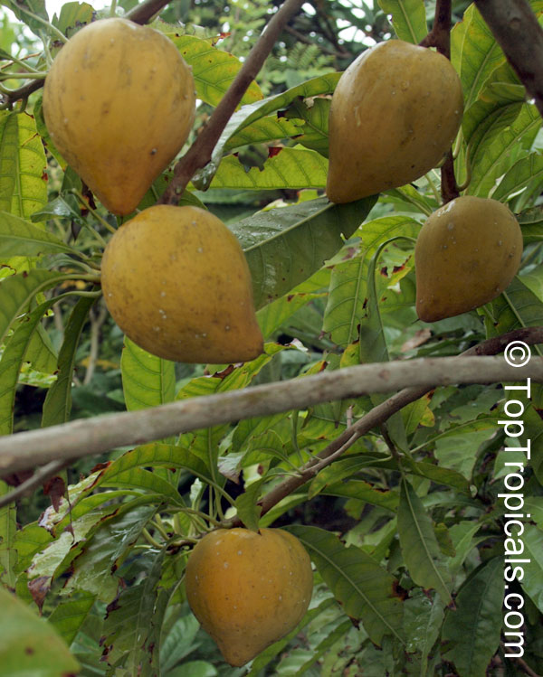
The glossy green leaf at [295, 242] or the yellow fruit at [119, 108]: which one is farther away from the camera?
Looks like the glossy green leaf.

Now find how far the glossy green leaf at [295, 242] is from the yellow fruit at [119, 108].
About 198 mm.

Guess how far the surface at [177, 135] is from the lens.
518 mm from the camera.

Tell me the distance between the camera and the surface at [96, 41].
The surface at [96, 41] sits about 498 mm away.

